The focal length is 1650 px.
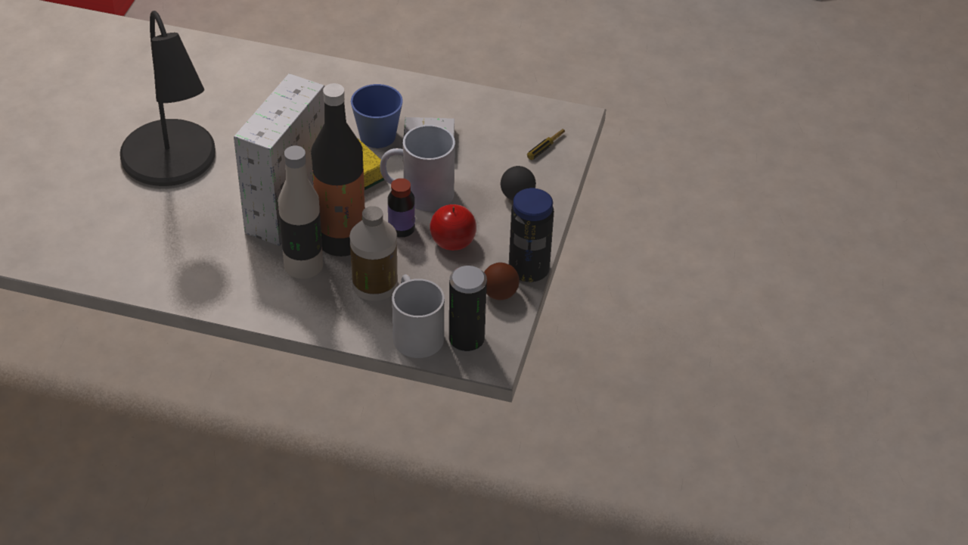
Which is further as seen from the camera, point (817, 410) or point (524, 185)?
point (817, 410)

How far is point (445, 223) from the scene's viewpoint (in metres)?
2.52

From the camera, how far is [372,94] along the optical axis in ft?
8.92

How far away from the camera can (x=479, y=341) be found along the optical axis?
2.41 meters

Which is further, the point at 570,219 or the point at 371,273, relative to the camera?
the point at 570,219

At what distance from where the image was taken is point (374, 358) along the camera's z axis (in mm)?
2405

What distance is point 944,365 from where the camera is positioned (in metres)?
3.42

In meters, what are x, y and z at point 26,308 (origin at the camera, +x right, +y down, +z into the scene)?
(-0.961, 0.075, 3.470)

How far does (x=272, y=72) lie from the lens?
284.6 centimetres

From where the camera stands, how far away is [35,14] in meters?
2.94

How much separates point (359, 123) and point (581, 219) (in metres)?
1.10

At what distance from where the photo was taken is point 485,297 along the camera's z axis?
2.35 m

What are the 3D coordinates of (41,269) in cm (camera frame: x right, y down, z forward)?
(-67.4, -0.5, 251.2)

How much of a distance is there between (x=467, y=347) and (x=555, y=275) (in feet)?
3.88

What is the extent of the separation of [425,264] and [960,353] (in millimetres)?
1426

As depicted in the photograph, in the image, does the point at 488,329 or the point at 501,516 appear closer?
the point at 488,329

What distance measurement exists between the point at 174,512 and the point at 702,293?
1209 millimetres
